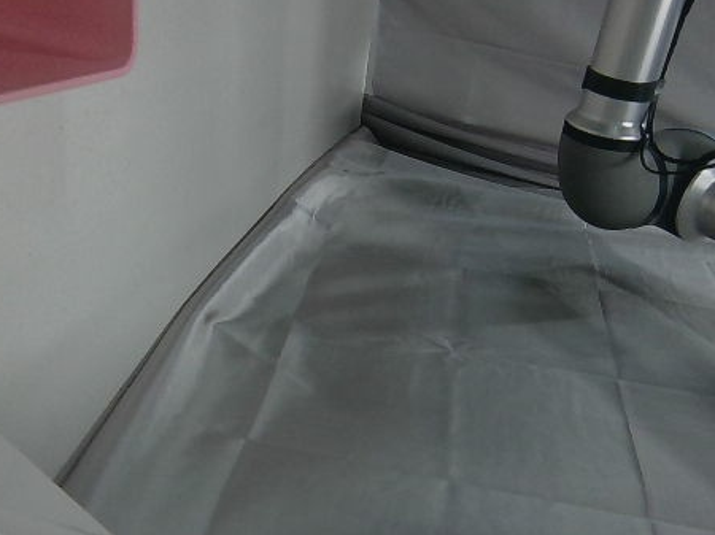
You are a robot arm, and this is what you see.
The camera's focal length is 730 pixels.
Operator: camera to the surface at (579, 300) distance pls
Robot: Looking through the camera, the surface at (579, 300) is about 95.1 cm away.
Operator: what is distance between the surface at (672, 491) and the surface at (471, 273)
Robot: The distance from the surface at (672, 491) to the surface at (471, 273) is 38.3 cm.
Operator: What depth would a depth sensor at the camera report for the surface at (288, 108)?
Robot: The distance between the camera and the surface at (288, 108) comes out to 95.1 cm.
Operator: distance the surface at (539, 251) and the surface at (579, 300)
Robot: The distance from the surface at (539, 251) to the surface at (579, 300) is 13.2 cm.
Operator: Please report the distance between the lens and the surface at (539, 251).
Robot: The estimated depth of the surface at (539, 251) from the camera is 106.2 cm.
